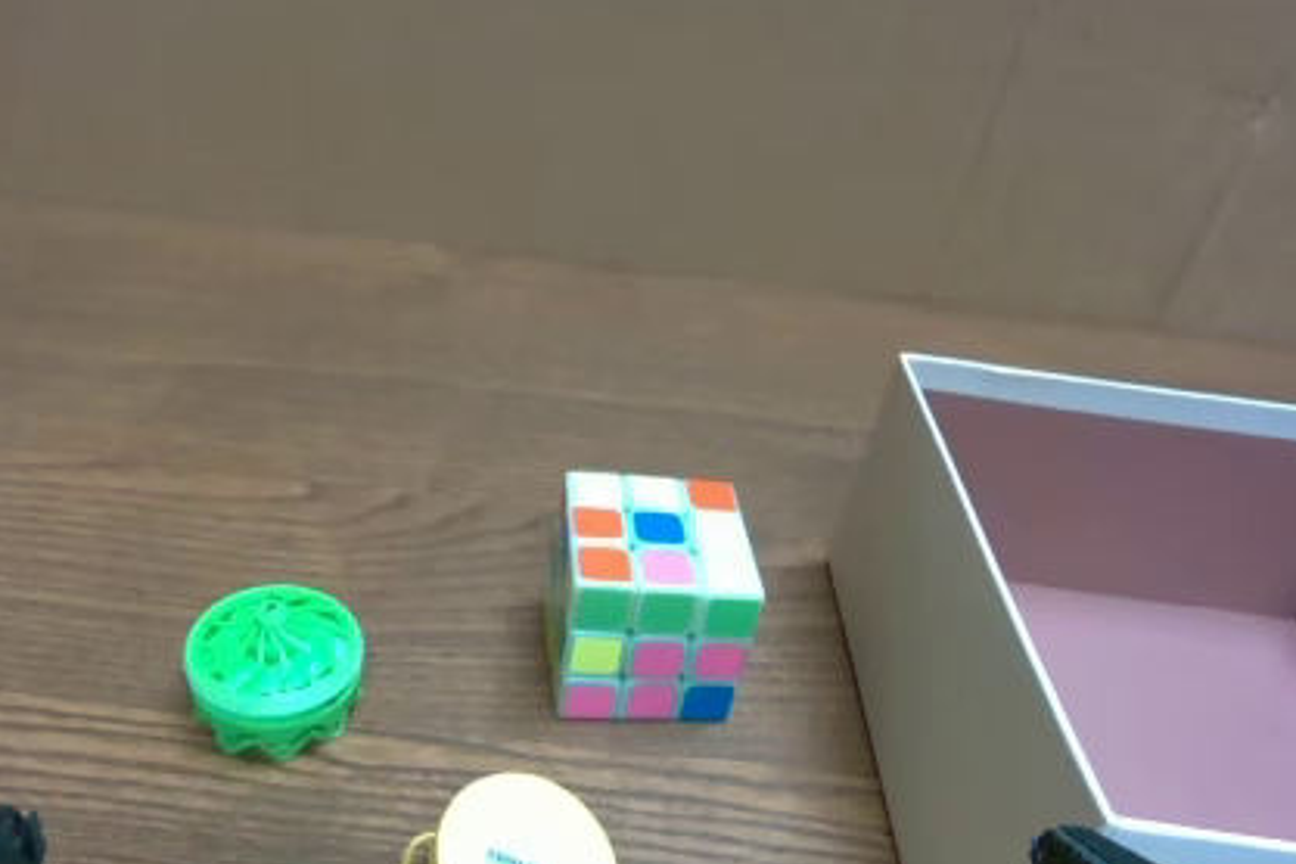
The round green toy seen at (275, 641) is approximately 4.9 cm in width.
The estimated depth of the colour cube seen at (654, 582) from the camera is 28.9 cm.
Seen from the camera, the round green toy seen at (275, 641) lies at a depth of 29.9 cm.
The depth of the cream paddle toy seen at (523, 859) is 25.8 cm.
